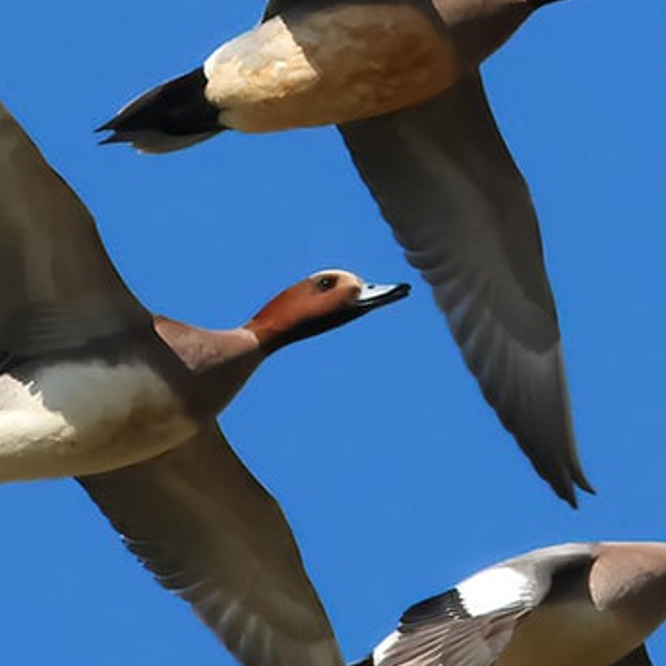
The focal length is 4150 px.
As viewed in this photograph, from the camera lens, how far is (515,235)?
17873 mm

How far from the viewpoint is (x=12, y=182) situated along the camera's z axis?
15.1 meters

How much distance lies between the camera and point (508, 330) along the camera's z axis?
18.0m

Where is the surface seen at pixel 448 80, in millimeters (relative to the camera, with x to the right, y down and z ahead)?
(476, -1045, 17143)

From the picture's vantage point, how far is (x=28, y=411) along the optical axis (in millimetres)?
15342

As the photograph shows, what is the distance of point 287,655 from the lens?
53.0ft

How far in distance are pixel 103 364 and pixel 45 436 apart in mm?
342

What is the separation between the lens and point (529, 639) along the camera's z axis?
1619 cm

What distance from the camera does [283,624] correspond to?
16.2 meters

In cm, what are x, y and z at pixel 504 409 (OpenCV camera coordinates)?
(74, 33, 1789)

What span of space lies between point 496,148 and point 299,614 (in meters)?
2.56

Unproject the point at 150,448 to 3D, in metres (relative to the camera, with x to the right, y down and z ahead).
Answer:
(-0.69, 0.43, 15.60)

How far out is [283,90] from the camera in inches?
661

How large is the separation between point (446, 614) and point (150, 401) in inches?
57.4

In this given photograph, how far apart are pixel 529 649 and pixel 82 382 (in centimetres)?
218

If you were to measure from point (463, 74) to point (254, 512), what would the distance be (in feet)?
7.44

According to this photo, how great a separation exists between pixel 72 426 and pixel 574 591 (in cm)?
223

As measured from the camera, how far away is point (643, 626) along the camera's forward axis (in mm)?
16472
